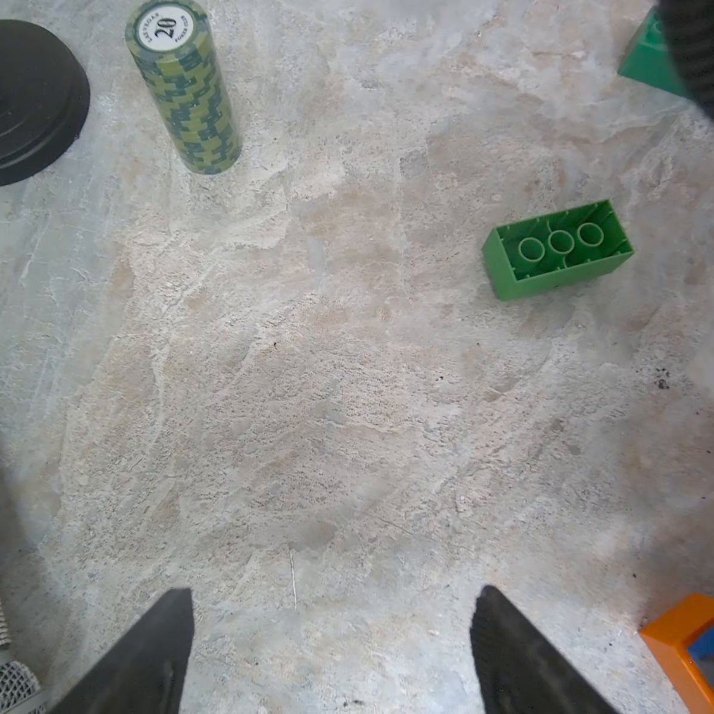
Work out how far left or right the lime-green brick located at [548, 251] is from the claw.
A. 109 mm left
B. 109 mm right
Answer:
B. 109 mm right
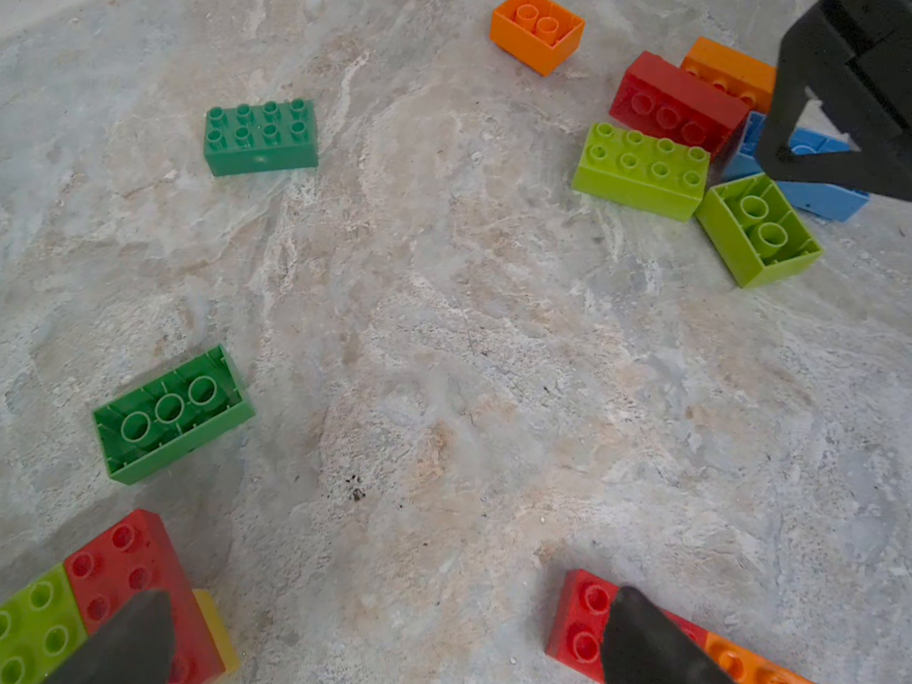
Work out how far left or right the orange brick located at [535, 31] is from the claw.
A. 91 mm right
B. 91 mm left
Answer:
A. 91 mm right
